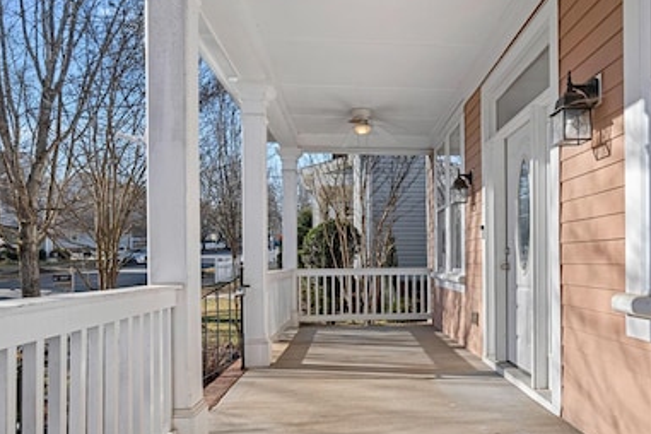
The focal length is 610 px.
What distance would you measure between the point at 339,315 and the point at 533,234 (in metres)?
4.94

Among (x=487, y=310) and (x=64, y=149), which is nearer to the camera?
(x=64, y=149)

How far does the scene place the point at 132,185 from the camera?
463 cm

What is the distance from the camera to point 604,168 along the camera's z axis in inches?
109

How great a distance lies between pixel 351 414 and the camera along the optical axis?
361cm

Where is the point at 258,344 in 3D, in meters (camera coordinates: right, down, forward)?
(-0.56, 1.10, 5.32)

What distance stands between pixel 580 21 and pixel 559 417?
7.07 feet

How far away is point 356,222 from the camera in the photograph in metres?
11.1

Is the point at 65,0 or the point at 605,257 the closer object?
the point at 605,257

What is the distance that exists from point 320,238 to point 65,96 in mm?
7385

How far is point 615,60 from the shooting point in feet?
8.77

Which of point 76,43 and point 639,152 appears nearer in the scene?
point 639,152

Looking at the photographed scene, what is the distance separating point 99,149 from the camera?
431 cm

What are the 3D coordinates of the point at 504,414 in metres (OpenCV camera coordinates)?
(1.06, 1.17, 3.45)

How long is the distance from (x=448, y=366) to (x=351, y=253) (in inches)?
229

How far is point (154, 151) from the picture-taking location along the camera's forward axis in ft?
9.82

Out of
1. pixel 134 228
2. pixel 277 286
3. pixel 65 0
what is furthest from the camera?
pixel 277 286

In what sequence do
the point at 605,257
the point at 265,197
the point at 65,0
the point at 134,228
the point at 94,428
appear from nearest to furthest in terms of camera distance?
the point at 94,428, the point at 605,257, the point at 65,0, the point at 134,228, the point at 265,197

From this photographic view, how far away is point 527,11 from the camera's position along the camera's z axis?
3.92 metres

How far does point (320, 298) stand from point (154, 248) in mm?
6117

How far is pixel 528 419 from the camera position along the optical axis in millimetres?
3303

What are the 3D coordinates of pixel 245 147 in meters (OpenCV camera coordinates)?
(-0.68, -0.60, 5.57)

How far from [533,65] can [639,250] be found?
2.19 m
